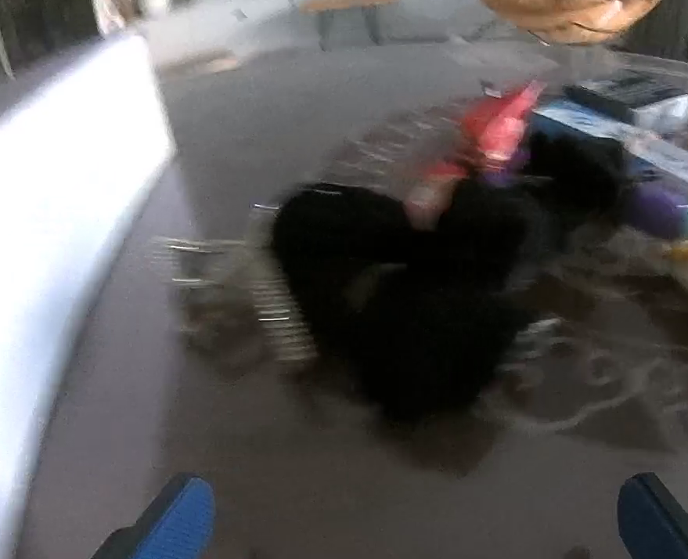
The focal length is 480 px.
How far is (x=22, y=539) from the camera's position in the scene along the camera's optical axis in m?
0.139

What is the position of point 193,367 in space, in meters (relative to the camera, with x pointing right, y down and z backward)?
(-0.064, 0.035, -0.194)

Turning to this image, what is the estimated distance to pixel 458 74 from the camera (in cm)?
44.2

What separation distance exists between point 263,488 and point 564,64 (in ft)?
1.735

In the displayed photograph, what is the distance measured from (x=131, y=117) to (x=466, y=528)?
31.8 centimetres

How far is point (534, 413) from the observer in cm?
15.6

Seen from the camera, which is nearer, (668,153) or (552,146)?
(552,146)

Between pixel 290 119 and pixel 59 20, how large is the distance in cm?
330.7

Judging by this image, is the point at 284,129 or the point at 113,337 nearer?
the point at 113,337

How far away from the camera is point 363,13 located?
8.339 feet

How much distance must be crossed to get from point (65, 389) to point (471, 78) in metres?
0.418

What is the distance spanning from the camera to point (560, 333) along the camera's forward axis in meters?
0.181

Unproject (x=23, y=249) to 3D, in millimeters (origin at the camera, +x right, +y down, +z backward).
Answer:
(-146, -18, -185)

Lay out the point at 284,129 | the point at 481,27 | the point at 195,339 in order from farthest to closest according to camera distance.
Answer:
the point at 481,27, the point at 284,129, the point at 195,339

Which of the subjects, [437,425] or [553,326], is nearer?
[437,425]

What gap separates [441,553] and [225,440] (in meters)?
0.086

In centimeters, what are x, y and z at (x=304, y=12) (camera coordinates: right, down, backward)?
(-28.2, -160.3, -258.3)

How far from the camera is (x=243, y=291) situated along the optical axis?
0.742 ft

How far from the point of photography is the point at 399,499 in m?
0.140

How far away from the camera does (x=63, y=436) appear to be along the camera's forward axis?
17.5 cm

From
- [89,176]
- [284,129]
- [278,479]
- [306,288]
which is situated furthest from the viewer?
[284,129]

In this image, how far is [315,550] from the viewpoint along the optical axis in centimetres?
13.0

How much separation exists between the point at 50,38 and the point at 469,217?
3615 mm
